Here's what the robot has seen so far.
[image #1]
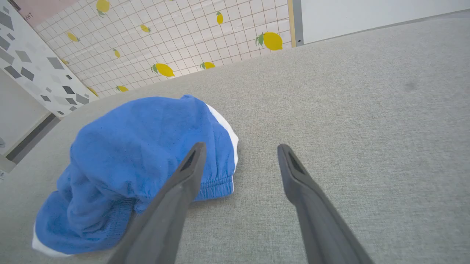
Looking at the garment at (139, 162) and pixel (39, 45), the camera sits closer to the garment at (139, 162).
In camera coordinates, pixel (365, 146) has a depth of 17.2 cm.
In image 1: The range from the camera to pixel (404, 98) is 19.5 cm.
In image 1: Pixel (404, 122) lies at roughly 17.6 cm from the camera.
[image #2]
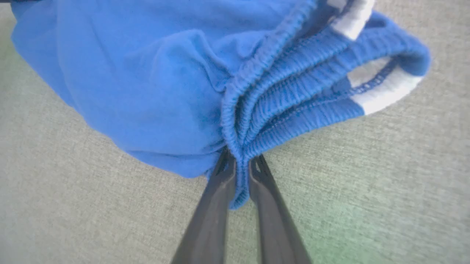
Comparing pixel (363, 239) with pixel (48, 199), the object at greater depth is pixel (48, 199).
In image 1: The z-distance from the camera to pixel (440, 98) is 18.3 cm.
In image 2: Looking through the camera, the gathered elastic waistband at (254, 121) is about 9.0 cm away.
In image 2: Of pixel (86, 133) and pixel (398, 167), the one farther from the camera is pixel (86, 133).
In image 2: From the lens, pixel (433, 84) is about 8.9 cm away.
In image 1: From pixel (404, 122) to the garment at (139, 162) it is 25.6 cm.
